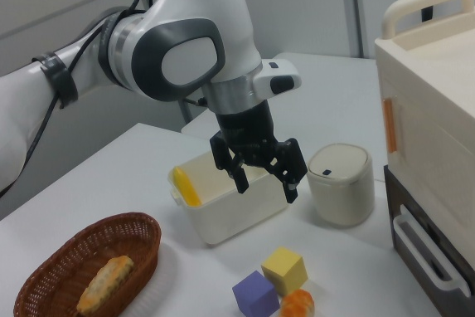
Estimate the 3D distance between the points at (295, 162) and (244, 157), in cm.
8.3
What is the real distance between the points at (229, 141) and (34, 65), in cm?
26.0
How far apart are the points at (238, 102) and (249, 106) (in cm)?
1.6
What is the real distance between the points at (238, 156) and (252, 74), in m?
0.142
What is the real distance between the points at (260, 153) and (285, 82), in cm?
11.2
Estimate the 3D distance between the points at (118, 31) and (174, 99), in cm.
10.1
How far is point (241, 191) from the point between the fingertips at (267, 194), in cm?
4.4
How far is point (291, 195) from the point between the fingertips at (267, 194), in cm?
5.3
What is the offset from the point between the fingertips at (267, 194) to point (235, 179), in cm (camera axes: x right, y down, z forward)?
-4.9, -2.3, 0.3
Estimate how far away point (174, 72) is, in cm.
55.8
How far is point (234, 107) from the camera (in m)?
0.649
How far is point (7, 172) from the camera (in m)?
0.482
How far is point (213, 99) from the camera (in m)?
0.652
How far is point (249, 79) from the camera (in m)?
0.638
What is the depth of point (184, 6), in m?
0.567
